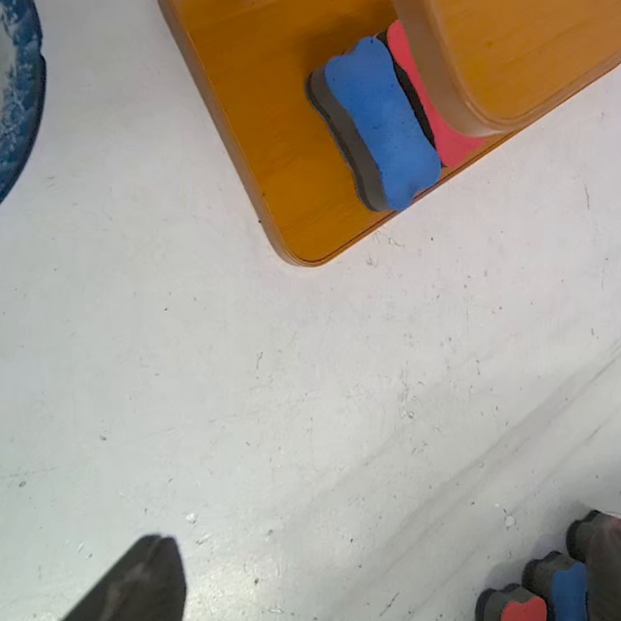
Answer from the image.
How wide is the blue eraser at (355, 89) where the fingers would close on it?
Probably around 38 millimetres.

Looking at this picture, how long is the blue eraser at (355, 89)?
Probably 68 millimetres.

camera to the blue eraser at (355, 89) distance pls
Approximately 245 millimetres.

